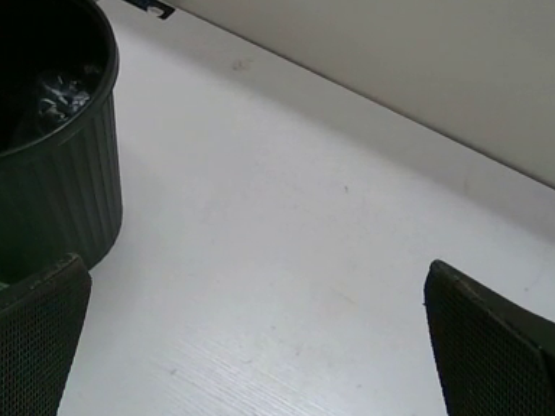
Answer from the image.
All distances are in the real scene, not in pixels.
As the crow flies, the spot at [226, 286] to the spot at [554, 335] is 59.4 centimetres.
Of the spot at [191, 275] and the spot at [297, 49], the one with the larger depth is the spot at [297, 49].
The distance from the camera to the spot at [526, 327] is 9.9 centimetres.
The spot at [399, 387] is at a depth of 63.0 centimetres.
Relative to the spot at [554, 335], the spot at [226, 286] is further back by 58.0 centimetres.
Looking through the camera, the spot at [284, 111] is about 83.3 centimetres away.
